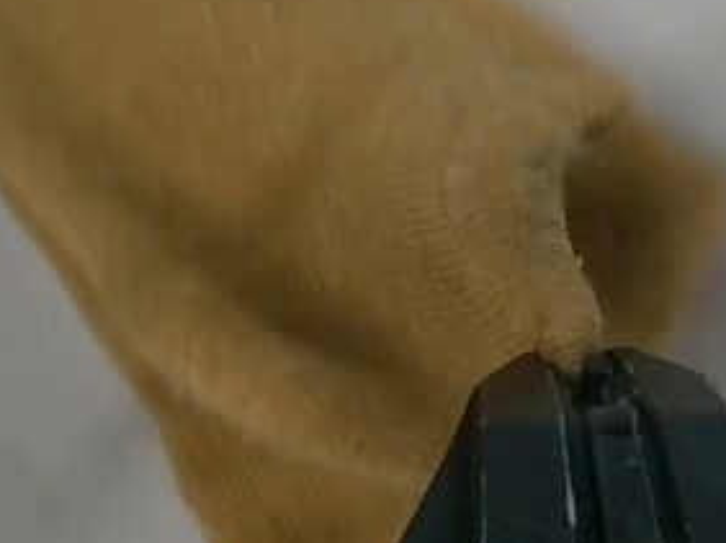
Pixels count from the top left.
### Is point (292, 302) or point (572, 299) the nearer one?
point (572, 299)

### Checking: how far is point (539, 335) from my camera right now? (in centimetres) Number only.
9.1

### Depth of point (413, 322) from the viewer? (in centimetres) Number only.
11.2

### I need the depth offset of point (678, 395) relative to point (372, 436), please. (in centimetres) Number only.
-3.7

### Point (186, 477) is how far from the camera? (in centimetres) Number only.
13.3

